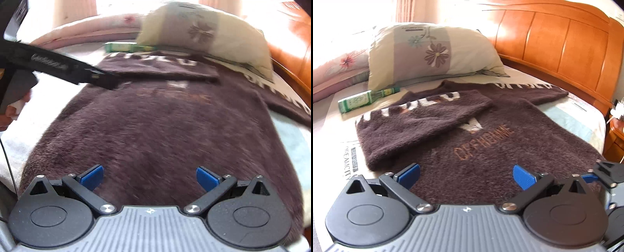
[request] Length of the straight line joining the fuzzy dark brown sweater at (488, 147) and the floral pillow at (433, 52) in inches?
[reply] 17.7 in
[request] What's the distance to the floral pillow at (433, 52) from the camera position in inches?
[reply] 20.0 in
[request] Tell me how much more distant point (525, 55) is than the fuzzy dark brown sweater at (488, 147). (Unit: inches)
[reply] 20.8 in
[request] How far does the camera sit from the wooden headboard at (566, 45) in inches?
[reply] 22.5 in
[request] Depth estimate for the green bottle at (365, 99), please. (Unit: inches)
[reply] 15.3 in
[request] In this image, which is closer: point (468, 225) or point (442, 105)?
[reply] point (468, 225)
[request] Relative to the camera, is point (546, 82) farther off than point (390, 38)? (Y/N)
[reply] Y
